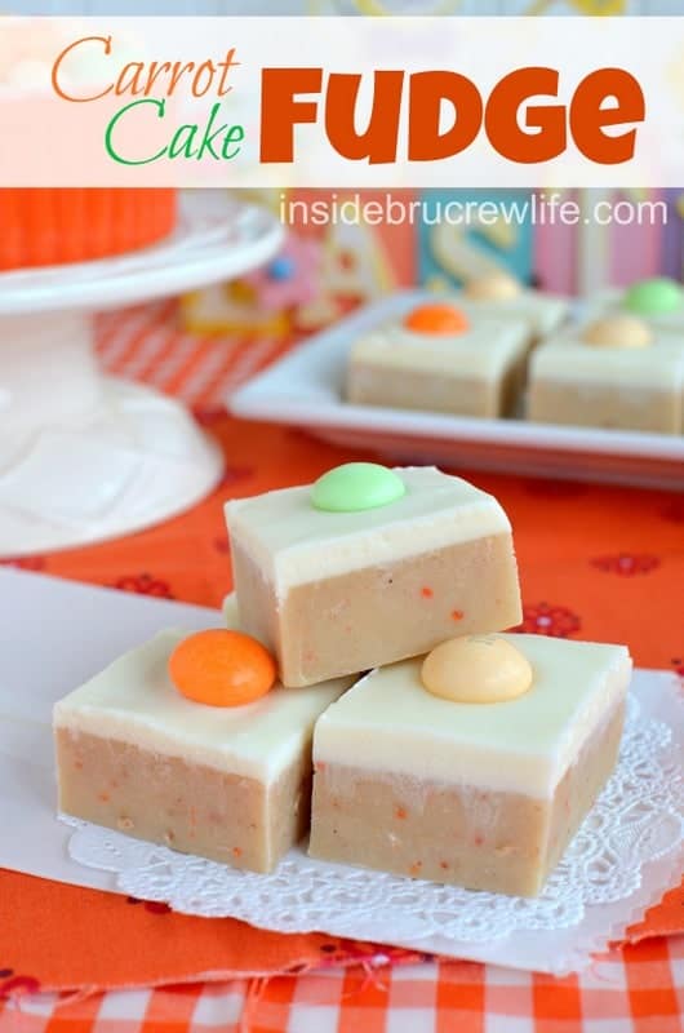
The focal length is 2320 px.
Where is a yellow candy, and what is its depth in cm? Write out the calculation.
Position in the image: (476, 670)
Endpoints: (422, 669), (531, 670)
Size in pixels = sqrt((531 - 422)**2 + (670 - 669)**2) = 109 px
Actual size ~ 1.4 cm
Distance = focal length * actual size / size in pixels = 2320 * 1.4 / 109 = 29.8 cm
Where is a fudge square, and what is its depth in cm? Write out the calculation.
Position in the image: (470, 765)
Endpoints: (312, 827), (622, 708)
Size in pixels = sqrt((622 - 312)**2 + (827 - 708)**2) = 332 px
Actual size ~ 4.2 cm
Distance = focal length * actual size / size in pixels = 2320 * 4.2 / 332 = 29.3 cm
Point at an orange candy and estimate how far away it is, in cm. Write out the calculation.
Position in the image: (222, 668)
Endpoints: (169, 664), (275, 673)
Size in pixels = sqrt((275 - 169)**2 + (673 - 664)**2) = 106 px
Actual size ~ 1.4 cm
Distance = focal length * actual size / size in pixels = 2320 * 1.4 / 106 = 30.6 cm
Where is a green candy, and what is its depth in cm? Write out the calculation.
Position in the image: (356, 488)
Endpoints: (311, 493), (403, 482)
Size in pixels = sqrt((403 - 311)**2 + (493 - 482)**2) = 93 px
Actual size ~ 1.3 cm
Distance = focal length * actual size / size in pixels = 2320 * 1.3 / 93 = 32.4 cm
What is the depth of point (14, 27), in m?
0.40
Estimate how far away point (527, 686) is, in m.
0.30
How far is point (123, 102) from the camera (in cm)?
39.1
